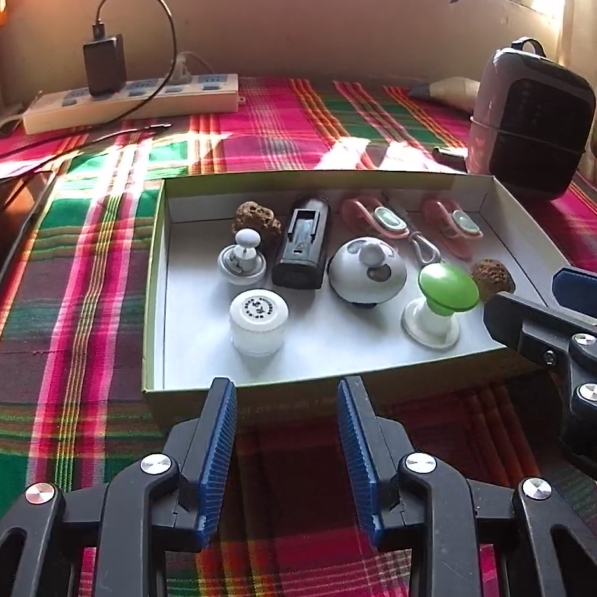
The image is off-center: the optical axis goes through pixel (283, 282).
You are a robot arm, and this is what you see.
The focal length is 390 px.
Assuming the axes x right, y down, z forward, what is the location of the small white knob in millimetres relative to the camera?
Answer:
(-21, -18, 203)
In the camera's frame, with x right, y down, z forward, what is the (x, y, z) position of the white jar in millimetres?
Answer:
(-12, 15, 175)
Write the position of the black charger relative to the camera as x, y, z, in millimetres, using the axes x right, y down, z forward.
Answer:
(9, -26, 213)
What would the coordinates of the power strip be in the camera's reference frame (x right, y down, z forward), in millimetres?
Answer:
(-161, -200, 362)
